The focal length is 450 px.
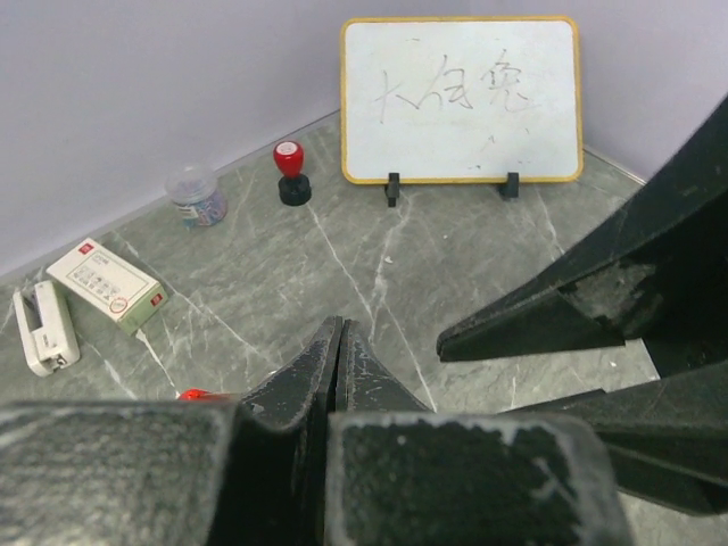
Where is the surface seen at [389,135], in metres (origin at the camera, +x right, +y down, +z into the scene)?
(0.033, -0.173, 0.551)

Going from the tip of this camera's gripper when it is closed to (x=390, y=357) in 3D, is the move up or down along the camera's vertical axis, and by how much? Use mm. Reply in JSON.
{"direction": "down", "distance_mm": 61}

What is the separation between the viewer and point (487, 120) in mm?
552

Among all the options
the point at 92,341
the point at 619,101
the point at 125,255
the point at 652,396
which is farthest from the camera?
the point at 619,101

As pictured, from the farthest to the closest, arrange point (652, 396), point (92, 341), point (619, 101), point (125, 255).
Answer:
point (619, 101) > point (125, 255) > point (92, 341) > point (652, 396)

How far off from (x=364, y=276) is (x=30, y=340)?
1.097ft

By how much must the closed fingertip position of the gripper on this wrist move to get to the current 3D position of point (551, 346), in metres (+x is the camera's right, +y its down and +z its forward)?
(0.066, 0.006, 0.009)

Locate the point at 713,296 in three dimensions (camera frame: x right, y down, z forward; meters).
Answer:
(0.106, 0.006, 0.134)

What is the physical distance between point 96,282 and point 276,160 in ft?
0.76

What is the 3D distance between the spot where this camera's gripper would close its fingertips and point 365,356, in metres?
0.04

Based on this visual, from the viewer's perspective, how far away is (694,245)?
12.1 cm

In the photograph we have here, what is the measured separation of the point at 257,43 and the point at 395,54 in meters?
0.17

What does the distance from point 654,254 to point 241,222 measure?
1.598 ft

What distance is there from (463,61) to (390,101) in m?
0.10

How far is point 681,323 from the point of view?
14.6cm

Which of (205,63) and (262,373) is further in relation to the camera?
(205,63)

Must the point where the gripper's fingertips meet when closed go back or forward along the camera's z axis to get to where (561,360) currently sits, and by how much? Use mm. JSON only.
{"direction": "forward", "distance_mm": 283}

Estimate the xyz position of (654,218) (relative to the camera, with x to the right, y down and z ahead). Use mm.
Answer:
(80, -16, 120)

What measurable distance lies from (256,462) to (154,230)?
55.7 centimetres

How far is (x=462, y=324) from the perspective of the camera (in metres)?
0.15

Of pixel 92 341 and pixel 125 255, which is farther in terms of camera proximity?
pixel 125 255

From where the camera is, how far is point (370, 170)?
548mm

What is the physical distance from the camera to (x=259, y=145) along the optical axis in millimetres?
648

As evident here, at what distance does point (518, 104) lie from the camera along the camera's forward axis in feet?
1.81

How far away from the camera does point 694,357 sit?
0.467ft

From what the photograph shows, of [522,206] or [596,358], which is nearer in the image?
[596,358]

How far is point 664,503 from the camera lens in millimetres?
130
